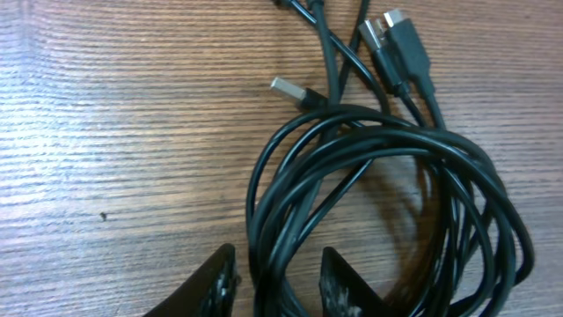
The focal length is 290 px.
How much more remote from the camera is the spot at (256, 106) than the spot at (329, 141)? 0.9 inches
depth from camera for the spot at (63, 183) 4.2 inches
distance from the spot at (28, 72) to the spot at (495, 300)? 7.8 inches
